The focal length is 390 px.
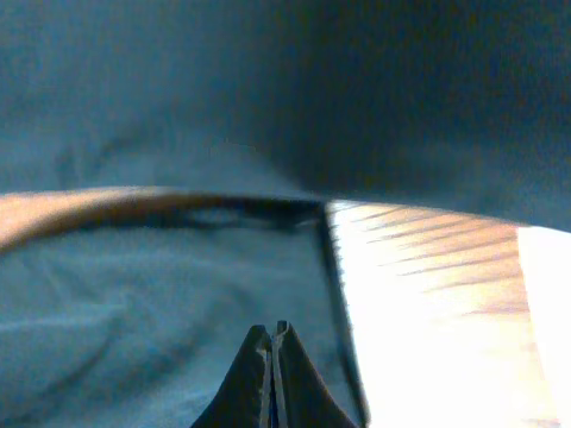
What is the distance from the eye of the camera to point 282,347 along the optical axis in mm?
77

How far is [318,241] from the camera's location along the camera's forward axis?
0.156 meters

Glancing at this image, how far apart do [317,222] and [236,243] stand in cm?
3.5

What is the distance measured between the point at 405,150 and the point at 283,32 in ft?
0.196

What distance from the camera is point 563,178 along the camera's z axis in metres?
0.136

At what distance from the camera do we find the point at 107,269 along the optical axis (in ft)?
0.562

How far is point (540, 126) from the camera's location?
0.431 ft

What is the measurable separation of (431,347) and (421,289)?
0.028 metres

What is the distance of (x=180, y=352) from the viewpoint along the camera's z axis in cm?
18.1

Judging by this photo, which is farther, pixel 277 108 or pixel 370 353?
pixel 370 353

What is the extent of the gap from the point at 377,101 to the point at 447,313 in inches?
3.50

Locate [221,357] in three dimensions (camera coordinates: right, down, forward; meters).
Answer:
(-0.030, 0.067, 0.179)

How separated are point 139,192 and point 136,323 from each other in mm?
65

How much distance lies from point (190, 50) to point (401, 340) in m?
0.143

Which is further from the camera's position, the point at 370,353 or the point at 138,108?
the point at 370,353

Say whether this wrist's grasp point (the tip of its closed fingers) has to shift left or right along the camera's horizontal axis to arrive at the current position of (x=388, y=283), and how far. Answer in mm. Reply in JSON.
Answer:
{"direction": "right", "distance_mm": 46}

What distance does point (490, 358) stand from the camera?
0.163 meters

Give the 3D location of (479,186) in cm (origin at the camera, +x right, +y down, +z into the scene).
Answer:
(7.0, -1.0, 14.2)

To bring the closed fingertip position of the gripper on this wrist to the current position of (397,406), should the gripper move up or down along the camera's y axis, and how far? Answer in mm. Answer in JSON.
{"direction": "down", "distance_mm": 52}

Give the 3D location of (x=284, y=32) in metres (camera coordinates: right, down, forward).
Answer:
(0.000, -0.063, 0.133)

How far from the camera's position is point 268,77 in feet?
0.452

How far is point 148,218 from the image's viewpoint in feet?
0.538

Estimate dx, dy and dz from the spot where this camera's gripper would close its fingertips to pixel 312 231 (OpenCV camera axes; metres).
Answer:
(0.015, -0.028, 0.060)

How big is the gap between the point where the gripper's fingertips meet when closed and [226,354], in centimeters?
9.2

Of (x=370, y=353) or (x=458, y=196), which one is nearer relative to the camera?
(x=458, y=196)
